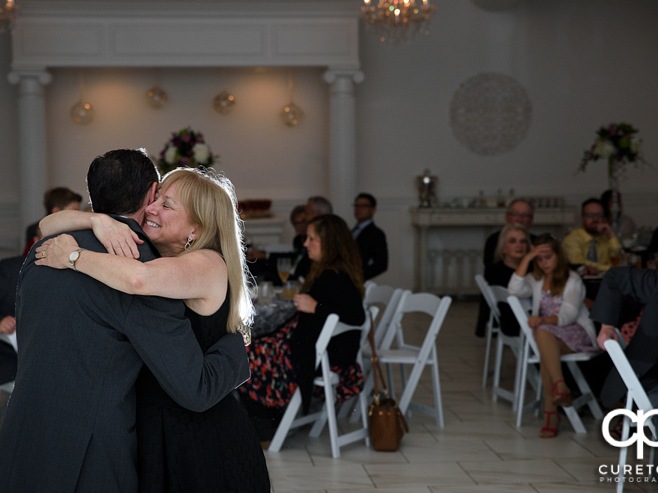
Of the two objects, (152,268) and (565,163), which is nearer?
(152,268)

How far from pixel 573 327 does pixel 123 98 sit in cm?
647

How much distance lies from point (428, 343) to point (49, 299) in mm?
2952

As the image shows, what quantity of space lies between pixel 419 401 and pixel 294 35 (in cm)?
496

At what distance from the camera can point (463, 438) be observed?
13.7 ft

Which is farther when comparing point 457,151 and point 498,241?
point 457,151

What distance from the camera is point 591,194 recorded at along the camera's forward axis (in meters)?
9.54

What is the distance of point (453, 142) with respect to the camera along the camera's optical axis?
30.8ft

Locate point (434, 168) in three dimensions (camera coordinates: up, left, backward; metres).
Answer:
(1.03, -1.39, -9.39)

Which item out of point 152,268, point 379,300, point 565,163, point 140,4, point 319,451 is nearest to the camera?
point 152,268

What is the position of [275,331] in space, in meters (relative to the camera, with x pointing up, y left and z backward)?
(-0.51, 0.32, -4.27)

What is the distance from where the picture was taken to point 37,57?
26.1 feet

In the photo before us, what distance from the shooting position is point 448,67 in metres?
9.29

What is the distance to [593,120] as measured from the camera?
9.52 metres

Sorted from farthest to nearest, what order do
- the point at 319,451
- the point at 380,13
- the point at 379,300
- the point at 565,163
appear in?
the point at 565,163 → the point at 380,13 → the point at 379,300 → the point at 319,451

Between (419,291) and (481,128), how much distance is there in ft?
7.55

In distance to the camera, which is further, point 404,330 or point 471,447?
point 404,330

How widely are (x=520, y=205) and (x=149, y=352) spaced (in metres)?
5.03

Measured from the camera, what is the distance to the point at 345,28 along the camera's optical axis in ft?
27.3

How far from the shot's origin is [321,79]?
9.19 metres

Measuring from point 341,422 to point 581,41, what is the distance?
7004mm

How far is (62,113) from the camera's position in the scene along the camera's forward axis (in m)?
8.77

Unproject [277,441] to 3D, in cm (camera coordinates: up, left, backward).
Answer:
(-109, 29, -398)
